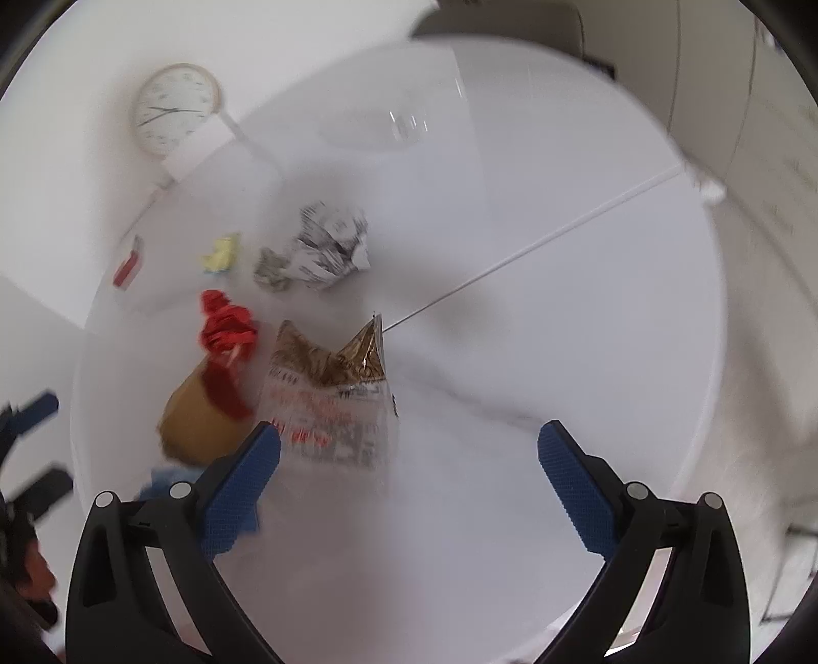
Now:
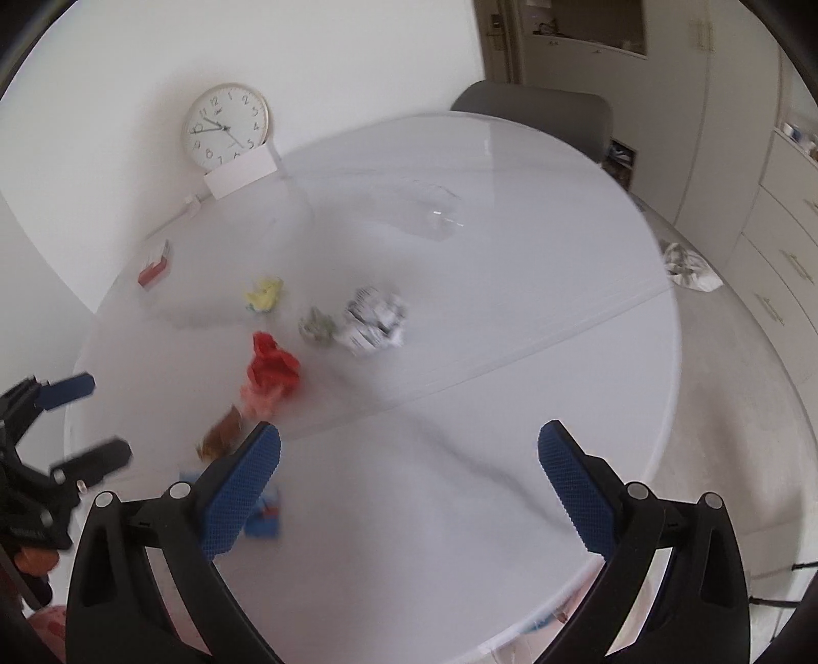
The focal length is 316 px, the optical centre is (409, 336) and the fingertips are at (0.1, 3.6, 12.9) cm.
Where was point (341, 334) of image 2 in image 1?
[289, 265]
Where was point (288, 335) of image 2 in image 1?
[244, 288]
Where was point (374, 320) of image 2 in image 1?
[327, 241]
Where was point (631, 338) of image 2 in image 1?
[647, 226]
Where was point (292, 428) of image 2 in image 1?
[255, 390]
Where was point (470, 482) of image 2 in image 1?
[475, 429]
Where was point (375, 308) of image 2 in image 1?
[324, 226]
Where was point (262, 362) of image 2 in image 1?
[214, 323]
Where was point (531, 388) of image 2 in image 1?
[528, 296]
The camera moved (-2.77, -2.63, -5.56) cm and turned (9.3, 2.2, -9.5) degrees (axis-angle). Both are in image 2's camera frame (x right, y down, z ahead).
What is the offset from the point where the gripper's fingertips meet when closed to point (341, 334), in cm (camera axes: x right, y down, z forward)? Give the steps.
Match in image 1: (289, 265)
Lens distortion: too large to triangulate
Depth by eye ≈ 28.1 cm
Right of the camera = (x - centre x) * depth / focal length = (341 - 409) * 28.1 / 316 = -6.0 cm
Down from the camera = (y - centre y) * depth / focal length = (334 - 336) * 28.1 / 316 = -0.2 cm
Offset = (right, down, depth) - fingertips = (-6.0, -0.2, 28.1) - (0.1, 3.6, 12.9) = (-6.1, -3.8, 15.2) cm
If I closed now, would that point be between the fingertips? no
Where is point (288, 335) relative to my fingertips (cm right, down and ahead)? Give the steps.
Match in image 1: (244, 288)
Lens distortion: too large to triangulate
Depth by eye ≈ 32.8 cm
Right of the camera ≈ -13.2 cm
Down from the camera ≈ -0.1 cm
Offset = (right, down, depth) - fingertips = (-13.2, -0.1, 32.8) - (0.1, 3.6, 12.9) = (-13.3, -3.7, 19.9) cm
If I closed now, would that point be between the fingertips? no
